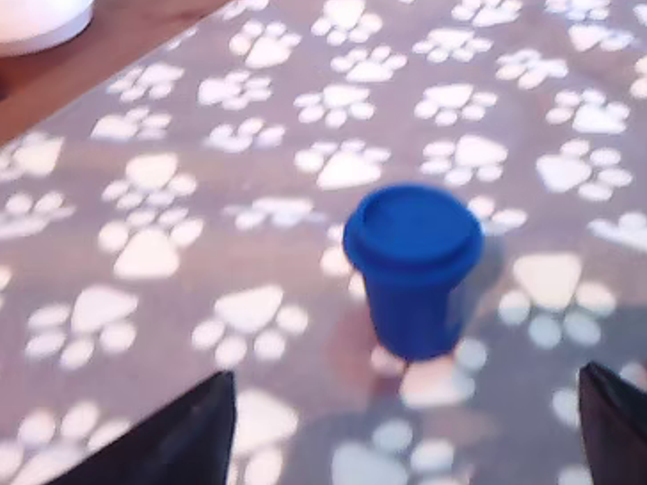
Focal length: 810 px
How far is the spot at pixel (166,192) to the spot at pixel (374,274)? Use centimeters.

11.9 cm

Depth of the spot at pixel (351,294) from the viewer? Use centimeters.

25.0 cm

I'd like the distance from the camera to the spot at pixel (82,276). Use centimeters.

26.7 cm

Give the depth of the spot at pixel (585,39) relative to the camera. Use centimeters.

36.2 cm

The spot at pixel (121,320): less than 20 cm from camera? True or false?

false

